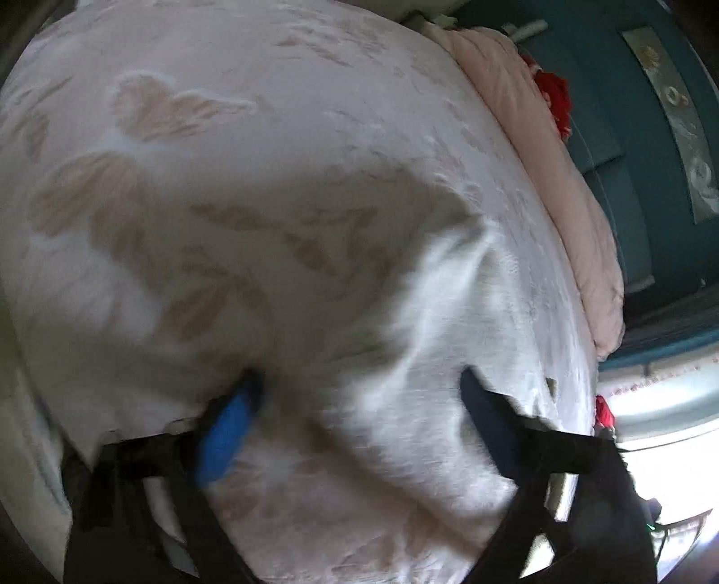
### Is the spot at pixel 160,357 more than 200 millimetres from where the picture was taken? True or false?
False.

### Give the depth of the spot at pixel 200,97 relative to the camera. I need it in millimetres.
Around 121 millimetres.

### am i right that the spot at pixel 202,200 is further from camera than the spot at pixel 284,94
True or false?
False.

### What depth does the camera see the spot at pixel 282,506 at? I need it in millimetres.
Around 106 millimetres.

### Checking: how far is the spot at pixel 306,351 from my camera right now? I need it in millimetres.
Around 137 millimetres.

